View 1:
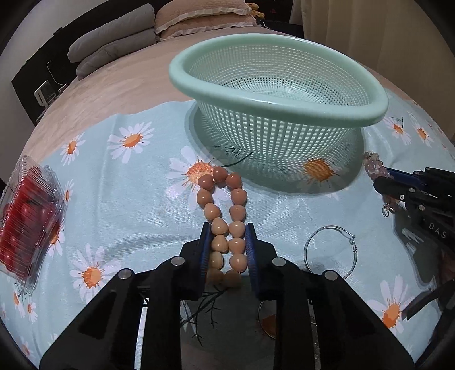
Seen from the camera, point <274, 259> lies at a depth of 7.9 cm.
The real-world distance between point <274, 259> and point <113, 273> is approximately 11.2 cm.
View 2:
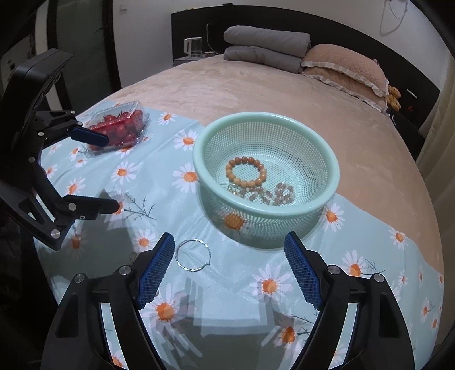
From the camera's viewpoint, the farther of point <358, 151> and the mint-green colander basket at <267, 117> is point <358, 151>.
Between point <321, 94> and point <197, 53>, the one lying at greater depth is point <197, 53>.
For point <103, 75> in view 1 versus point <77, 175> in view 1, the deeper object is point <103, 75> in view 1.
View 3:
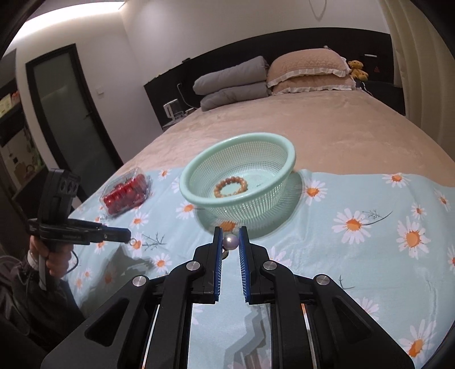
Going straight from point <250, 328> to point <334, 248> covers 14.1 cm.
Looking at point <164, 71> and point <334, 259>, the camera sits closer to point <334, 259>.
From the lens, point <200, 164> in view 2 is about 20.9 cm away.
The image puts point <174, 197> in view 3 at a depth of 39.9 cm.
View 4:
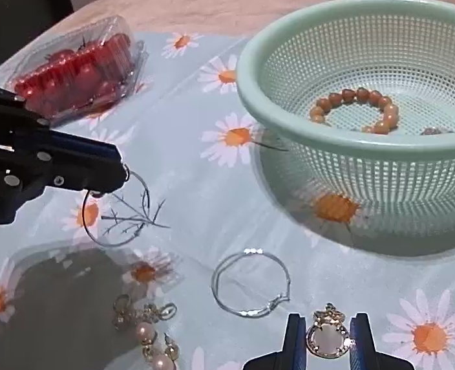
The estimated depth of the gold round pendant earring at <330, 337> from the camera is 11.1 cm.
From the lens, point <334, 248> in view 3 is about 18.6 cm away.
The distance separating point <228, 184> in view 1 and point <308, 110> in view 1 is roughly 8.1 cm.
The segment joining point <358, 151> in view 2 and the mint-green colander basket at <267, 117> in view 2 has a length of 30.6 cm.
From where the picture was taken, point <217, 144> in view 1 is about 16.1 cm away.
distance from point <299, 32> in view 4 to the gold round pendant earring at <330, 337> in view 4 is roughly 26.1 cm
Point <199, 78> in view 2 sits 68.2 cm from the camera.
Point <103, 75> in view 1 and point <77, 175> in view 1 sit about 61.2 cm from each other.
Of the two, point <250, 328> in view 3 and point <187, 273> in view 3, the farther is point <250, 328> in view 3.
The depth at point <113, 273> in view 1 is 9.7 cm.
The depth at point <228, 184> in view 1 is 13.4 cm.
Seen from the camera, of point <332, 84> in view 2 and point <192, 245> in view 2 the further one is point <332, 84> in view 2.
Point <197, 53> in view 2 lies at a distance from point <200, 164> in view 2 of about 177.8 cm.
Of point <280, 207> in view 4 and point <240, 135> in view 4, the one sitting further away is point <240, 135> in view 4.
